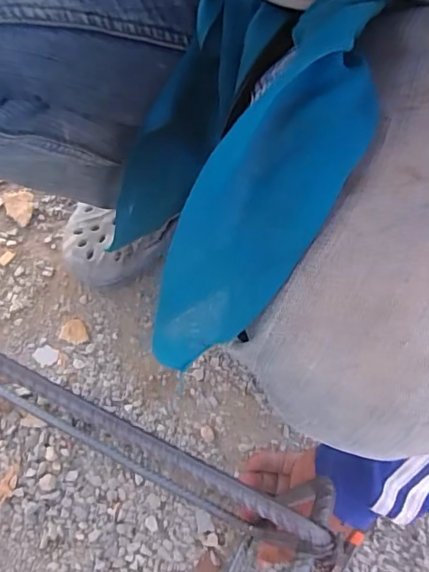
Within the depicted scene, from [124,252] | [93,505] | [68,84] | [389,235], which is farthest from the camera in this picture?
[124,252]

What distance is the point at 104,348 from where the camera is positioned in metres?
0.548

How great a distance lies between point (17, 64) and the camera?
0.973 ft

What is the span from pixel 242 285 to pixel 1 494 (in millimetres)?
421

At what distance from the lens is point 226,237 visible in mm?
181

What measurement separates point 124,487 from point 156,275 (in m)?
0.237

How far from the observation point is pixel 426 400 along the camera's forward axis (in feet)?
0.572

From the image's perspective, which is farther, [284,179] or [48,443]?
[48,443]

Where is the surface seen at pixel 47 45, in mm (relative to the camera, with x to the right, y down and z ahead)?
(-100, -143, 304)

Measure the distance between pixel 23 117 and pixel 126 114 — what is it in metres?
0.071

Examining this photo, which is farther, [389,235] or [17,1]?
[17,1]

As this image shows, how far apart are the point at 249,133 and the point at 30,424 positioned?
430 millimetres

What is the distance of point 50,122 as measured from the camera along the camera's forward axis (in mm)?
355

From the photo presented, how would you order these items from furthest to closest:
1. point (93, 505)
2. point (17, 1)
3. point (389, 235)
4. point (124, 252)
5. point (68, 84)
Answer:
point (124, 252) > point (93, 505) > point (68, 84) > point (17, 1) > point (389, 235)

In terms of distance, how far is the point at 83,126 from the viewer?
0.379 m

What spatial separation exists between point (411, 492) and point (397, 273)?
0.840 feet

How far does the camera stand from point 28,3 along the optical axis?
291 millimetres

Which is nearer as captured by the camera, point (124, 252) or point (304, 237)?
point (304, 237)

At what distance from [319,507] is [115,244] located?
33.0cm

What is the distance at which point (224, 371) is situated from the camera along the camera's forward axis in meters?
0.551

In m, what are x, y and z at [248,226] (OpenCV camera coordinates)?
(0.011, -0.021, 0.180)

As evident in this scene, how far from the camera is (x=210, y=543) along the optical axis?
482 millimetres

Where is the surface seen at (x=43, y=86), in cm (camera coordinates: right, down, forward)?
(-10.7, -12.3, 31.5)
